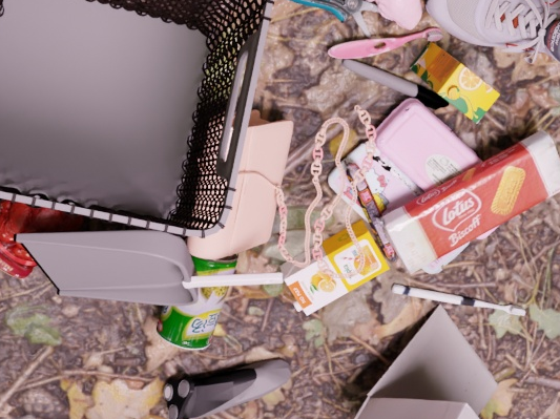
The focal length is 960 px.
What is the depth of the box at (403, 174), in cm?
116.0
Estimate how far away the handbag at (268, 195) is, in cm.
103.9
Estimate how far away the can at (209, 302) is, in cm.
112.6
